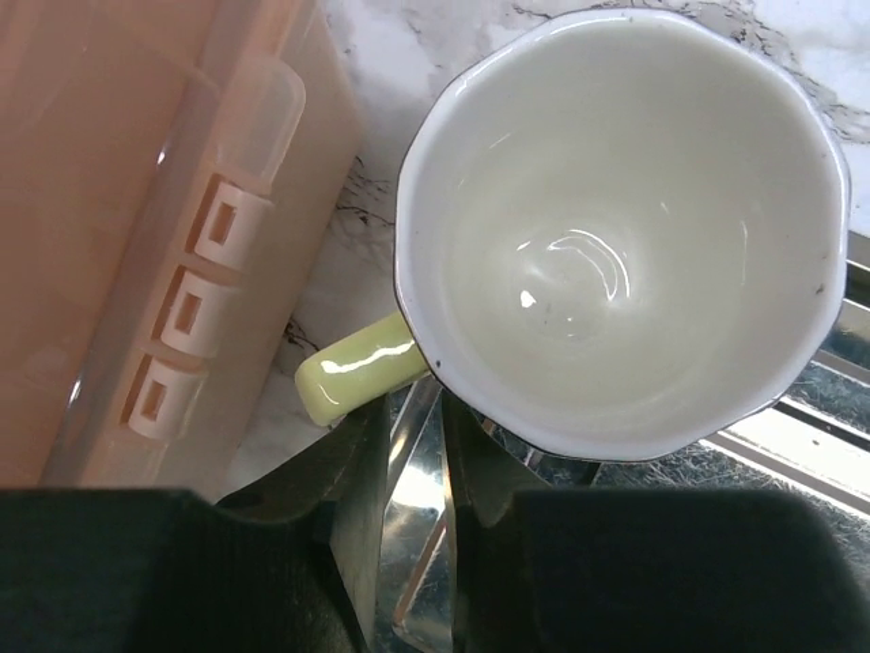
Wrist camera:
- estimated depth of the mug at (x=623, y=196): 12 centimetres
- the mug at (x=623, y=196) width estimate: 8 centimetres
